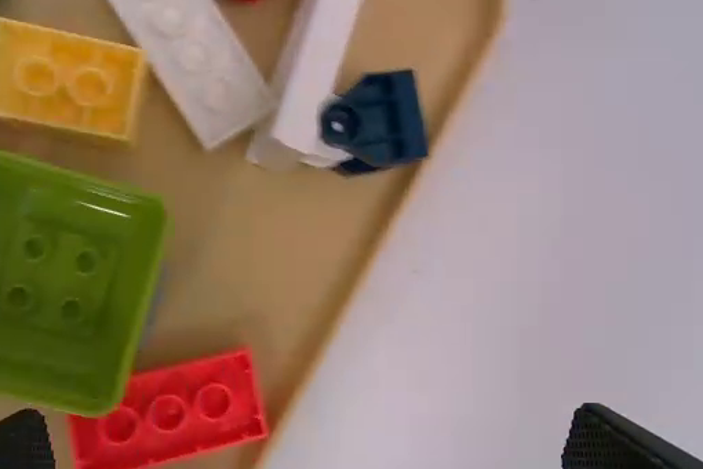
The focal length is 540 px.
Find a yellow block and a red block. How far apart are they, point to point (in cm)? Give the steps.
Yellow block: at (62, 80), depth ~ 17.5 cm
Red block: at (170, 414), depth ~ 18.5 cm
Offset across the image ~ 11.7 cm
Depth offset = 18.5 - 17.5 = 1.0 cm
Total distance = sqrt(offset across the image**2 + depth offset**2) = sqrt(11.7**2 + 1.0**2) = 11.7 cm
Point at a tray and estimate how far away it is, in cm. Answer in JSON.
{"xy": [235, 224], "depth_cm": 20.6}
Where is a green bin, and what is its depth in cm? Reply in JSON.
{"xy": [21, 279], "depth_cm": 15.9}
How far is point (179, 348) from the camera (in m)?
0.199
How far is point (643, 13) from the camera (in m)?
0.256
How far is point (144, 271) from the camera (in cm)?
15.9
